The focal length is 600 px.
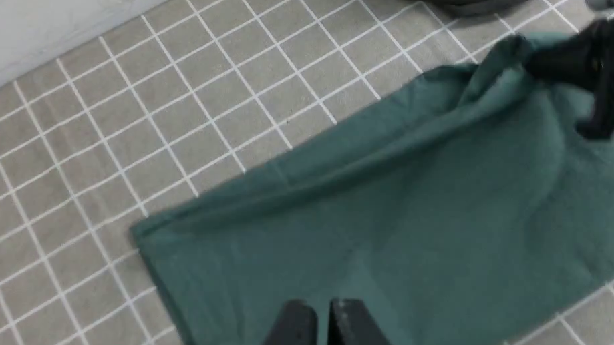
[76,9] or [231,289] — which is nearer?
[231,289]

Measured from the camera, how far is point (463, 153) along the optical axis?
52.4cm

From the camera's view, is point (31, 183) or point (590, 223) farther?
point (31, 183)

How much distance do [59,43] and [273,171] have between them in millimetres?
255

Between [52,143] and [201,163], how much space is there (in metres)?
0.15

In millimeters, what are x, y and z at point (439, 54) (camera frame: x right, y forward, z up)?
(125, 573, 111)

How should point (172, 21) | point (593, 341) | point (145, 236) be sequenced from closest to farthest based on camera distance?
point (593, 341)
point (145, 236)
point (172, 21)

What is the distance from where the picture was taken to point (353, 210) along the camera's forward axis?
1.683 ft

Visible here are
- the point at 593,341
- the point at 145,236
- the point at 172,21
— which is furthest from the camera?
the point at 172,21

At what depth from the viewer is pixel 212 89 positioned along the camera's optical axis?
0.59 meters

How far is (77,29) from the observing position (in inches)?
23.44

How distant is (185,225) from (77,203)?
0.11m

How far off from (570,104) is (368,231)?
20.7 centimetres

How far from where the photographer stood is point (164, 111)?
58.3 cm

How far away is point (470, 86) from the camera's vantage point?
54.5 cm

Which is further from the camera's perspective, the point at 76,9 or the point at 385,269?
the point at 76,9

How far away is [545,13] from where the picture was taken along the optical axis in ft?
1.92

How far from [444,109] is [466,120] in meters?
0.03

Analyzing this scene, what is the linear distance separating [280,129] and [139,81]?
0.15 metres

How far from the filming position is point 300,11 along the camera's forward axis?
24.11 inches

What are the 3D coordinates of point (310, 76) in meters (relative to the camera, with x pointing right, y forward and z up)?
(0.003, 0.580, 0.092)

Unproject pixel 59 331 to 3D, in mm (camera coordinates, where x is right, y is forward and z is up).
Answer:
(-208, 507, -135)

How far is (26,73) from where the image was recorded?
0.62m
